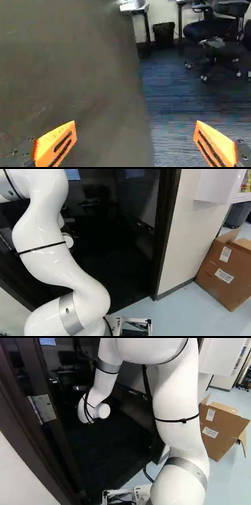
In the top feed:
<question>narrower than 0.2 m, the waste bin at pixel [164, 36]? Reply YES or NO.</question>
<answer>NO.</answer>
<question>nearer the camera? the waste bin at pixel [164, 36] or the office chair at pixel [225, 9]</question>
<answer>The office chair.</answer>
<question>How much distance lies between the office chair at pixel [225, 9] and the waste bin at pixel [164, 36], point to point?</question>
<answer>Approximately 1.20 m.</answer>
